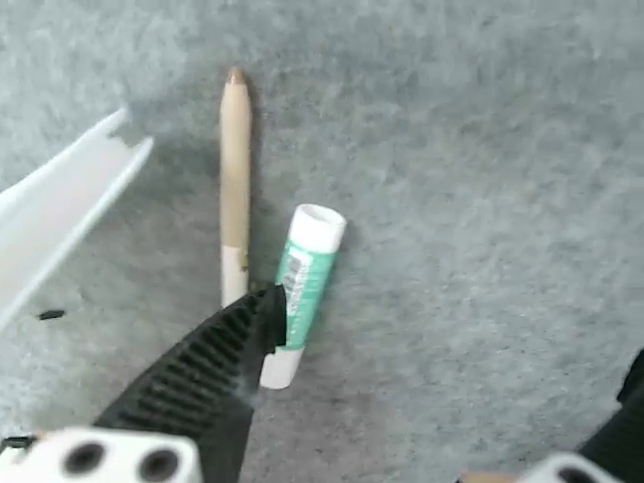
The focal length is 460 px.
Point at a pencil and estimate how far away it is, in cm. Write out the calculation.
Position in the image: (235, 171)
Endpoints: (220, 187), (250, 187)
Size in pixels = 250 - 220 = 30 px
Real size ≈ 1.2 cm
Distance from the camera = focal length × real size / size in pixels = 460 × 1.2 / 30 = 18.4 cm
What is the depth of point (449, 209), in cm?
17.7
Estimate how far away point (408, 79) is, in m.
0.16
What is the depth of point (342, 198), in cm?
18.2
